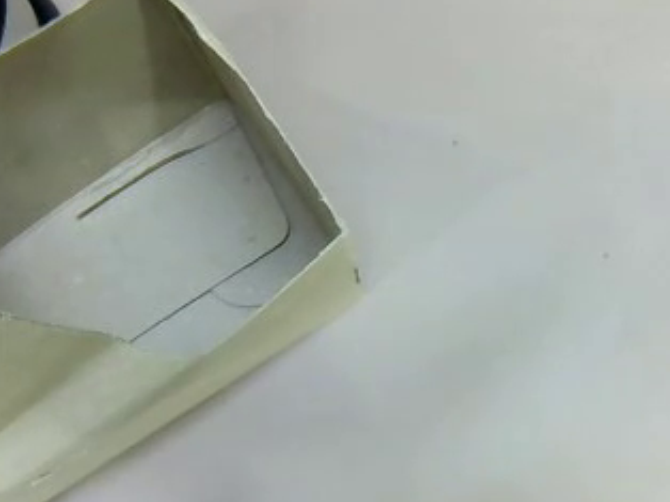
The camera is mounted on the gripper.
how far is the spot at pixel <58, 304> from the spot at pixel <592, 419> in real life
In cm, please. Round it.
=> Approximately 18 centimeters.
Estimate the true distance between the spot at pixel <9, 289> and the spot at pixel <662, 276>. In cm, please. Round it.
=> My estimate is 22 centimeters.
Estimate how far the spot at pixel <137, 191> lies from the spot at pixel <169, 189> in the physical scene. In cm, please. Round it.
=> Around 1 centimeter, point to point.
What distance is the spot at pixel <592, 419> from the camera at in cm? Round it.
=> Somewhere near 23 centimeters.
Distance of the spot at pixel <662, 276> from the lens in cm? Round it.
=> Maybe 23 centimeters.
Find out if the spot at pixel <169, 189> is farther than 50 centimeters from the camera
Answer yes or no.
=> no
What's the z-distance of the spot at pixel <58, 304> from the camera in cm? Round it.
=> The spot at pixel <58, 304> sits about 25 centimeters away.
